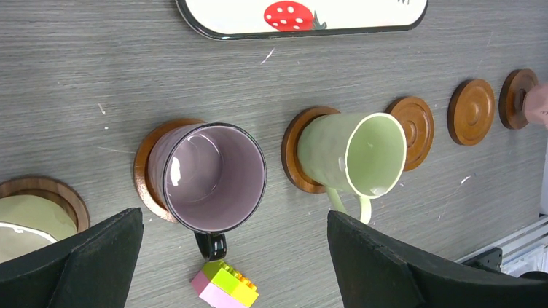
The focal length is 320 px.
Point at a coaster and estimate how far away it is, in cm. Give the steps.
Pixel: (471, 103)
Edge pixels: (469, 145), (473, 80)
Size in the image = √((473 − 469)² + (145 − 80)²) = 65 px
Real size ≈ 10.7 cm
Distance = focal length × real size ÷ size in the image = 320 × 10.7 ÷ 65 = 52.7 cm
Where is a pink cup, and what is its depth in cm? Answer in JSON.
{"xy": [205, 165], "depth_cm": 34.2}
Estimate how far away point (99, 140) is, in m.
0.29
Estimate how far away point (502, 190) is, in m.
0.62
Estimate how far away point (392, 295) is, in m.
0.09
